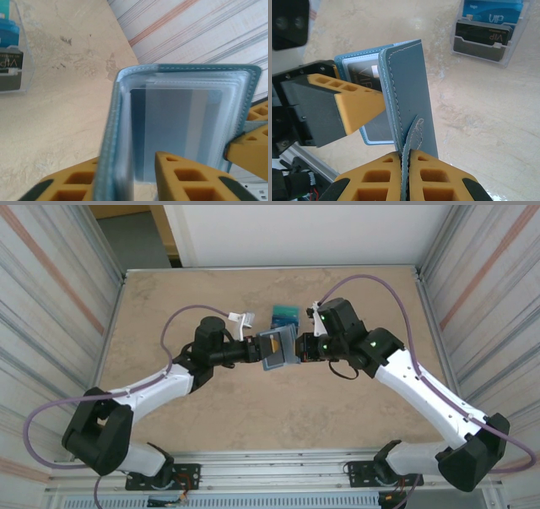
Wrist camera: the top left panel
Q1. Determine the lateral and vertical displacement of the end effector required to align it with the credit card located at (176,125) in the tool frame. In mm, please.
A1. 28 mm right, 8 mm up

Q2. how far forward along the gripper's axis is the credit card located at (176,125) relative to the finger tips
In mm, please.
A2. 21 mm

